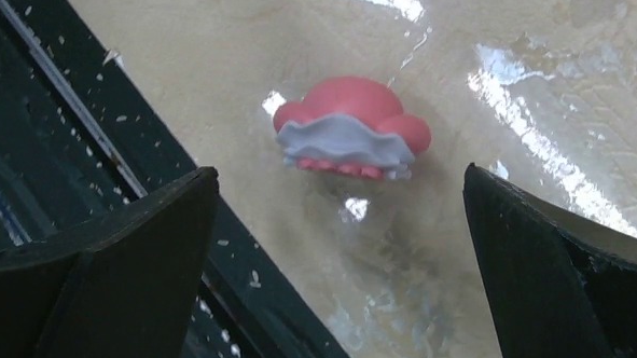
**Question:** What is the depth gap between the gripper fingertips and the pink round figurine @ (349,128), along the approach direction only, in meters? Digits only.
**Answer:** 0.006

